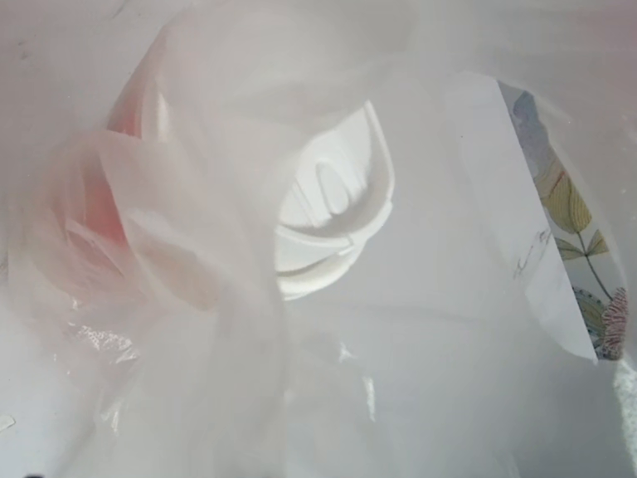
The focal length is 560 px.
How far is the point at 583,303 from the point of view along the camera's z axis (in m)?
0.753

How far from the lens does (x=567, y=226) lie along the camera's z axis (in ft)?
2.437

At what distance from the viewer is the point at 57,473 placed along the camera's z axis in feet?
0.879

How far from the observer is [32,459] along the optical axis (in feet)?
0.852

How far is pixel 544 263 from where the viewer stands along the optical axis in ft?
2.159
